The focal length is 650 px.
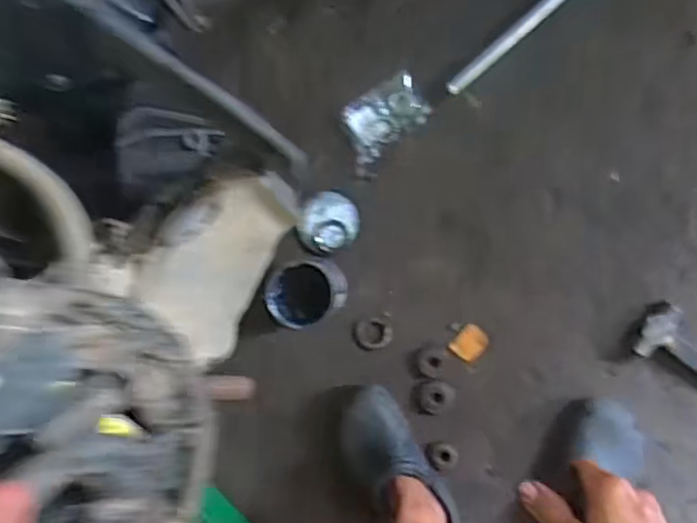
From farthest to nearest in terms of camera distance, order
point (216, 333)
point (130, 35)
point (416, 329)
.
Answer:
point (416, 329) → point (216, 333) → point (130, 35)

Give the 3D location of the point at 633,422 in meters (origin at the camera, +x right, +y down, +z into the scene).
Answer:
(0.413, 0.233, 0.934)

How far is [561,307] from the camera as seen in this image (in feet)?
3.151

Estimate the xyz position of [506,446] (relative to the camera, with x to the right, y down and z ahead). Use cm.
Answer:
(24.3, 28.4, 99.0)

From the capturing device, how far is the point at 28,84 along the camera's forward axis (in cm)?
50.4

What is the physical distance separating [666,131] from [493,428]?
0.506 metres

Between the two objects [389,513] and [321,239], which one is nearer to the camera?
[389,513]

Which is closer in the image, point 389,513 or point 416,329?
point 389,513

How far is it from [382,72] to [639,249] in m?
0.468

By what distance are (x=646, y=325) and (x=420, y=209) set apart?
365 mm

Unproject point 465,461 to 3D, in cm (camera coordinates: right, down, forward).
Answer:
(18.1, 30.9, 99.8)

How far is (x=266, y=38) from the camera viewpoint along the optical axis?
1.026 meters

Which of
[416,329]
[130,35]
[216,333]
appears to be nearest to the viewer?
[130,35]

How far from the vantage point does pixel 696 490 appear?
951 millimetres

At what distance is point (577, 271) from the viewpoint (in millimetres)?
954

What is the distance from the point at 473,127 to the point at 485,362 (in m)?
0.353

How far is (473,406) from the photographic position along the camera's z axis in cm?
99.3

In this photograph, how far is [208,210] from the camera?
0.479 m

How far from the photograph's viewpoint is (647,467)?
95.1 cm

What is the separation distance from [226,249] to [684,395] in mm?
699

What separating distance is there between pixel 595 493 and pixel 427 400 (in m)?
0.563

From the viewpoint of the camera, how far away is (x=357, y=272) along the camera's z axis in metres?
1.013

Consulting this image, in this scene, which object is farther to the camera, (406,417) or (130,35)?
(406,417)
